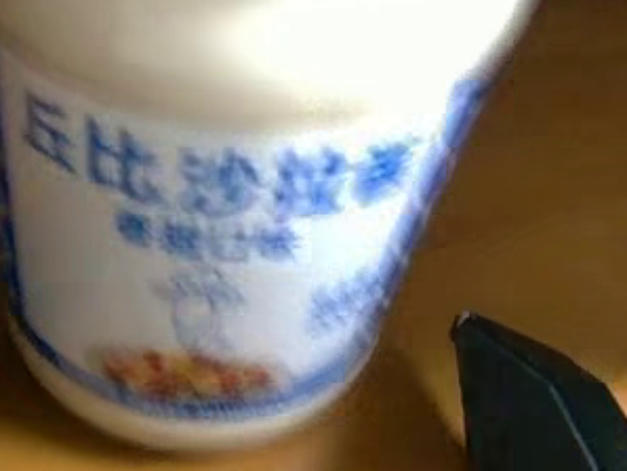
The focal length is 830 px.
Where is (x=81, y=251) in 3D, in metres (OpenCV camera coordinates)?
(-0.023, 0.002, 0.080)

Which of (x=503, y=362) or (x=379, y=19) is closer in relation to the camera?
(x=379, y=19)

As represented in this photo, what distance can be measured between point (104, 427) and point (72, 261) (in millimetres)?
31

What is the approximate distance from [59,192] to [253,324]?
0.080 ft

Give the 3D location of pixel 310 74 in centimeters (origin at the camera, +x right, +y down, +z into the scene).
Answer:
(0.0, -1.3, 6.7)

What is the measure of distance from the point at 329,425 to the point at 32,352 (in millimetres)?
43

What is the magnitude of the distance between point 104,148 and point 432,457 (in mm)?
70

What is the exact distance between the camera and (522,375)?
3.82 inches

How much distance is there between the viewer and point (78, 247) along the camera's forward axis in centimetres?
8.0

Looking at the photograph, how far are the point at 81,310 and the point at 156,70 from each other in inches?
1.30

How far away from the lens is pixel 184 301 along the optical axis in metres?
0.082

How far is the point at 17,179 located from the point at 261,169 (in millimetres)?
27

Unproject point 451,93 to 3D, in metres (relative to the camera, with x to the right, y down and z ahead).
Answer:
(0.012, -0.013, 0.078)

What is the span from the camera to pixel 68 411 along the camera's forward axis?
11.0 centimetres

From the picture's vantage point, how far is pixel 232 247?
7.7 cm

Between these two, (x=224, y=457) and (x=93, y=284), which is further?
(x=224, y=457)

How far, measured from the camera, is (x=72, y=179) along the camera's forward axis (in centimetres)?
7.4

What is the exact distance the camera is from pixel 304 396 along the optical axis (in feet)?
0.331

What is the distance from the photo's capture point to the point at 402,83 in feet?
0.235

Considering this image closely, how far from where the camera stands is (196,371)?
0.298 ft

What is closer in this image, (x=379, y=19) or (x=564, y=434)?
(x=379, y=19)
